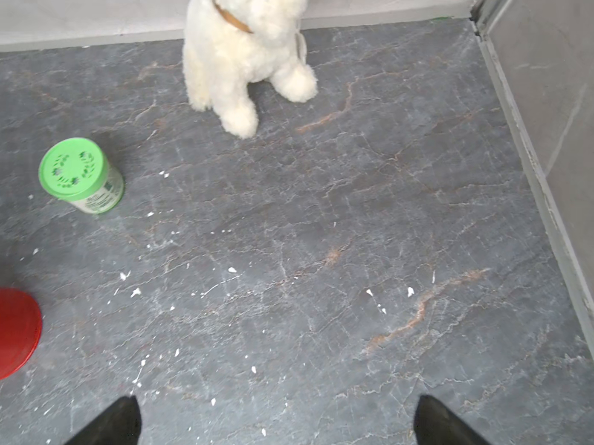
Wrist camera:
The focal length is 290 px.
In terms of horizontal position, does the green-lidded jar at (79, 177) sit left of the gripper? Yes.
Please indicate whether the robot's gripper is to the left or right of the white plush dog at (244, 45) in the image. Right.
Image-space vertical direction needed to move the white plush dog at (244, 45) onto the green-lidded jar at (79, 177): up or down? Down.
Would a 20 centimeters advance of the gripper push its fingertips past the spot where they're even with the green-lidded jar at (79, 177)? No.
